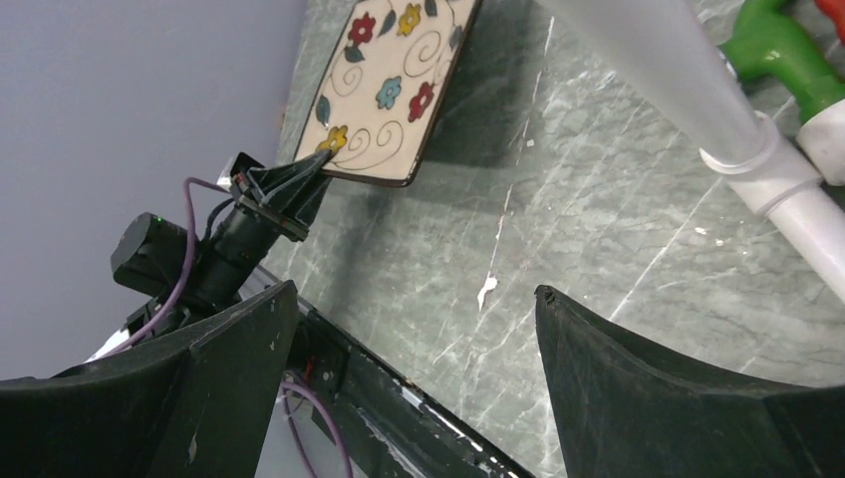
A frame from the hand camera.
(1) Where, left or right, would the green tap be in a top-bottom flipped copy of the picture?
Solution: right
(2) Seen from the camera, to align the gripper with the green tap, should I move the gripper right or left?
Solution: right
